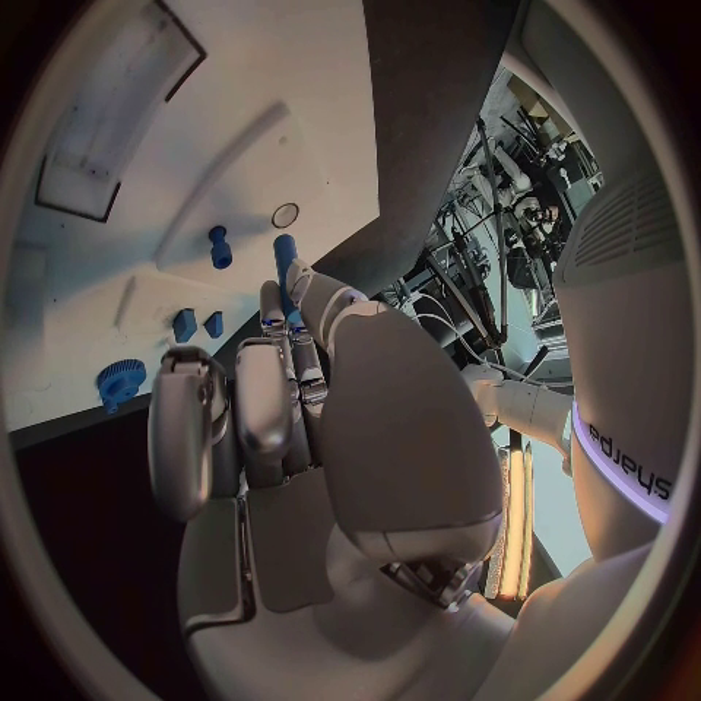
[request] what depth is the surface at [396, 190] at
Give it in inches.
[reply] 7.6
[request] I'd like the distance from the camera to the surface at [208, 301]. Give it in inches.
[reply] 6.2
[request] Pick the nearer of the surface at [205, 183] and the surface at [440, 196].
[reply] surface at [205, 183]
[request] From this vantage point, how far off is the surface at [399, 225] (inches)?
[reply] 11.0
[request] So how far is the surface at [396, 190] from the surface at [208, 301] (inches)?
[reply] 8.7
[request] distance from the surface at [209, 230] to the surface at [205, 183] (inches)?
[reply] 1.1
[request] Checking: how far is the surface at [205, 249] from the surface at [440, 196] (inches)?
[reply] 12.2
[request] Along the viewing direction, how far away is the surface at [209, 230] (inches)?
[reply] 3.9
